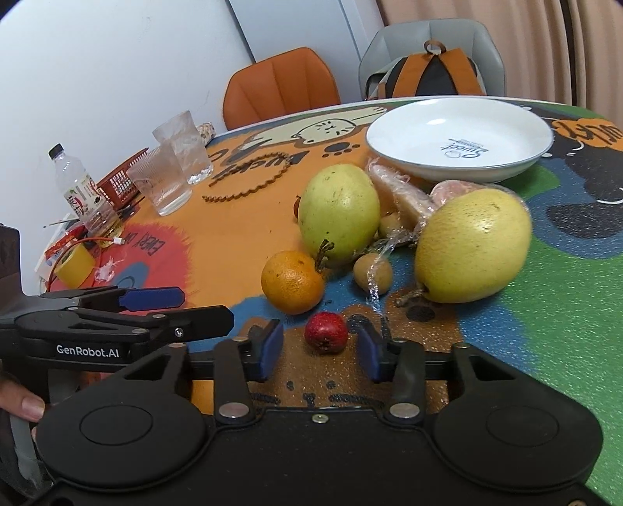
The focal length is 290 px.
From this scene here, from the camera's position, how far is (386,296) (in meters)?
0.19

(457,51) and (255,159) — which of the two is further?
(457,51)

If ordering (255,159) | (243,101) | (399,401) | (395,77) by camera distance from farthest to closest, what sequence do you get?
1. (243,101)
2. (395,77)
3. (255,159)
4. (399,401)

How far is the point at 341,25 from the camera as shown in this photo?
0.87 m

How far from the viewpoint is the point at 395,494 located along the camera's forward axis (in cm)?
3.4

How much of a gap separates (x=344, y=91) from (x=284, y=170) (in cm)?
91.4

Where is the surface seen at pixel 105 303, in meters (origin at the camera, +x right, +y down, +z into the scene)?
(-0.169, 0.037, 0.182)

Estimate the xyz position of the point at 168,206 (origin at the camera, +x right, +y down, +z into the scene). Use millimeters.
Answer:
(-246, -82, 424)

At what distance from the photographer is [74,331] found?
0.296 ft

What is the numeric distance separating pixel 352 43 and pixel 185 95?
0.68 meters

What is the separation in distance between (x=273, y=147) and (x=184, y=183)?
166 millimetres

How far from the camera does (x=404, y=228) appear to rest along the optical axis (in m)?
0.19

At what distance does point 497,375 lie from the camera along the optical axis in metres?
0.07

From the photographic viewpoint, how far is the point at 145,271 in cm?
32.2

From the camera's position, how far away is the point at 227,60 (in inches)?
39.98

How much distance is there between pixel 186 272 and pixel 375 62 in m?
0.85

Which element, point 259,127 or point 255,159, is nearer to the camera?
point 255,159

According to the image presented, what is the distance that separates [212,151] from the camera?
62.3 cm

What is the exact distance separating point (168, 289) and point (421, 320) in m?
0.20

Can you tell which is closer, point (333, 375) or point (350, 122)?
point (333, 375)

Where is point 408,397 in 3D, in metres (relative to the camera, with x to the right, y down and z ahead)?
(0.022, 0.034, 0.062)

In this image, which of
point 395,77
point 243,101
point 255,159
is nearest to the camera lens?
point 255,159

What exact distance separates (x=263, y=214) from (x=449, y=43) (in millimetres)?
805
